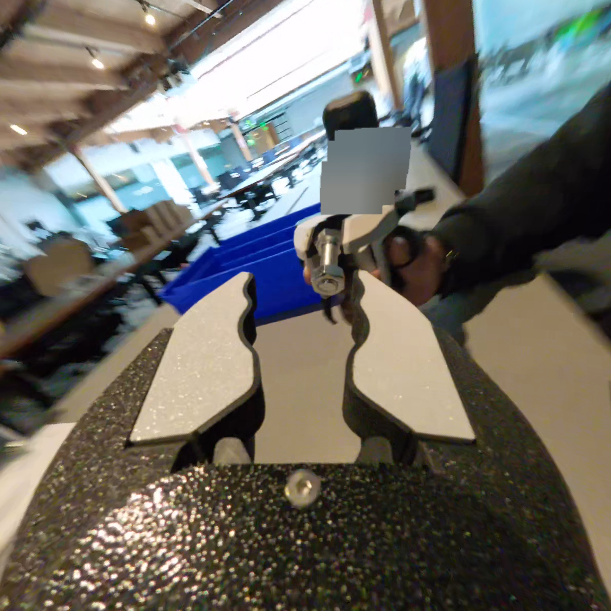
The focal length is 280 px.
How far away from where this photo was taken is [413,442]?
63mm

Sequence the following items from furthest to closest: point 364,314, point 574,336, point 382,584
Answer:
point 574,336 → point 364,314 → point 382,584

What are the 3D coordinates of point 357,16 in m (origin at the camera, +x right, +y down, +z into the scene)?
(0.918, -5.092, 4.762)

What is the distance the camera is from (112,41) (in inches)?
156.70

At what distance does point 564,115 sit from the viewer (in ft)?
8.910

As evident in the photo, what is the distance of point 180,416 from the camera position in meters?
0.066

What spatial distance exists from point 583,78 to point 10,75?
6.689m

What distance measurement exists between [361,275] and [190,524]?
101 mm

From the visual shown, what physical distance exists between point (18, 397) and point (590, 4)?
15.477 ft

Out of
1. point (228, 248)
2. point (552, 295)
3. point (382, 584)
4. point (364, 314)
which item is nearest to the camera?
point (382, 584)

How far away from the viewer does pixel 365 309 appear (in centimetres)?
10.2

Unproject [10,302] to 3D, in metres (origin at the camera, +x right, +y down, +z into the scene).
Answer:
(-1.998, -0.030, 1.904)

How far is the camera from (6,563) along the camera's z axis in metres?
0.272

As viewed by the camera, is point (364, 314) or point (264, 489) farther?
point (364, 314)

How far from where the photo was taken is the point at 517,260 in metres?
0.317

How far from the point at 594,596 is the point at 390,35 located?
264.51 inches

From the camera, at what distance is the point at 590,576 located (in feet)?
0.148

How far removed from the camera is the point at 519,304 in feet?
0.930

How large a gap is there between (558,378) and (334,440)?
7.11 inches

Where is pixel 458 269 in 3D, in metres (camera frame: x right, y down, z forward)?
(0.158, -0.038, 0.286)

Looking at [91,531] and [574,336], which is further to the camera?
[574,336]

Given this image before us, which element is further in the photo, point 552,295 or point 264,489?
point 552,295

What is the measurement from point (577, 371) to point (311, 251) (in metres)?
0.224
